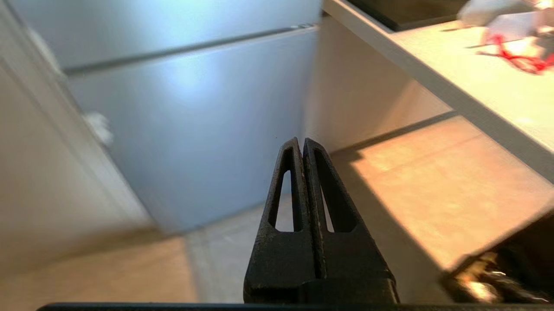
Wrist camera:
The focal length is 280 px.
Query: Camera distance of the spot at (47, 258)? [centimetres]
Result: 99.6
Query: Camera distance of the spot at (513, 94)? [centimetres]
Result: 45.2
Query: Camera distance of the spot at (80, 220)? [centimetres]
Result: 94.0
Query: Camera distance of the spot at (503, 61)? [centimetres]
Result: 52.2
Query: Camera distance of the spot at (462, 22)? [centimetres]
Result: 63.8
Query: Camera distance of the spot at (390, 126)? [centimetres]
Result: 140.9
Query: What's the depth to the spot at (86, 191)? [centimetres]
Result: 87.6
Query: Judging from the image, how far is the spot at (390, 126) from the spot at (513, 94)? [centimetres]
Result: 97.5
